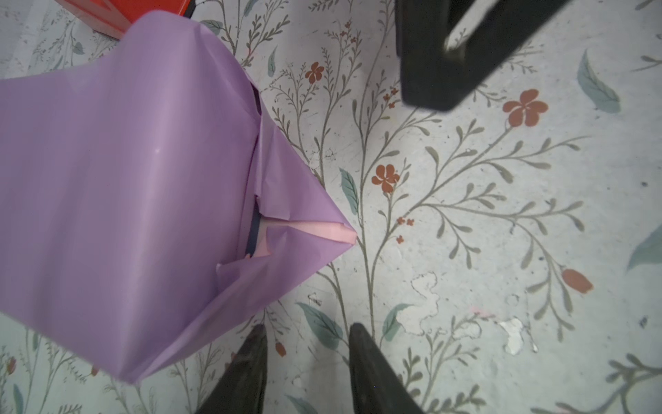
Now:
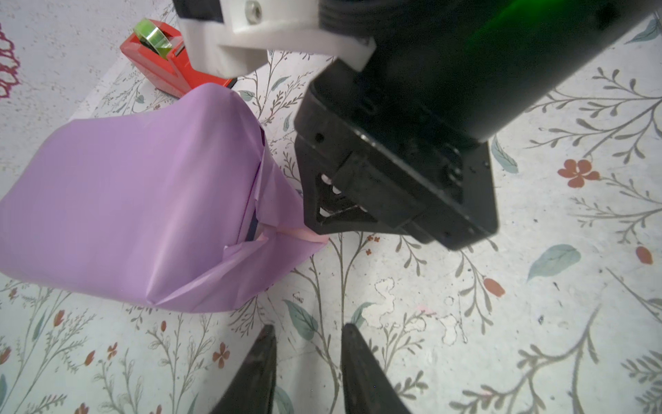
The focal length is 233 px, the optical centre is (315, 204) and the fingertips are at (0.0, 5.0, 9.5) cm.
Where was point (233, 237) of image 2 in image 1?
[229, 250]
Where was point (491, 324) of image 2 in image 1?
[571, 329]
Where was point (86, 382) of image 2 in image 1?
[97, 392]
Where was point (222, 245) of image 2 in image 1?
[214, 264]
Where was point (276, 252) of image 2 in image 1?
[287, 256]
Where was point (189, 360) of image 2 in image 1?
[199, 370]
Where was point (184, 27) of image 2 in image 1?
out of view
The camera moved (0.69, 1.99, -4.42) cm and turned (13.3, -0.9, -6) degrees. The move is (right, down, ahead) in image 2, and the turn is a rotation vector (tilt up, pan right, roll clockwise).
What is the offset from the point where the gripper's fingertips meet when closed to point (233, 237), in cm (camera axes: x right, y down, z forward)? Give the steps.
Same point in image 1: (229, 250)
Lens distortion: small
Without the rotation = (229, 250) rotated by (-13.3, 0.9, 6) degrees = (220, 299)
Disparity in y = 299 - 237 = 62 px
Pixels from centre = 299 - 204 = 95 px
Depth = (focal length · move down - pixels from centre · move ahead) / disparity = (233 · 1.99 - 95 · (-4.42)) / 62 = (463.67 - (-419.9)) / 62 = 883.57 / 62 = 14.3 cm
Right of the camera = (x - centre x) · depth / focal length = (233 - 315) · 14.3 / 233 = -5.0 cm
Down from the camera = (y - centre y) · depth / focal length = (237 - 204) · 14.3 / 233 = 2.0 cm
From the fingertips = (right, down, depth) - fingertips = (-5.0, 2.0, 14.3) - (0.0, 5.0, 9.5) = (-5.0, -3.0, 4.8) cm
If I closed now, would that point be between the fingertips? no
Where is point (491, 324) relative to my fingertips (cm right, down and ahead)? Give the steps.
Same point in image 1: (571, 329)
Lens distortion: small
Without the rotation = (571, 329) rotated by (-13.3, 0.9, 6) degrees = (610, 449)
Disparity in y = 449 - 324 = 125 px
Pixels from centre = 449 - 204 = 245 px
Depth = (focal length · move down - pixels from centre · move ahead) / disparity = (233 · 1.99 - 245 · (-4.42)) / 125 = (463.67 - (-1082.9)) / 125 = 1546.57 / 125 = 12.4 cm
Right of the camera ≈ 9.5 cm
Down from the camera ≈ 6.0 cm
From the fingertips = (right, down, depth) - fingertips = (9.5, 6.0, 12.4) - (0.0, 5.0, 9.5) = (9.5, 1.0, 2.9) cm
If I closed now, would that point be between the fingertips? no
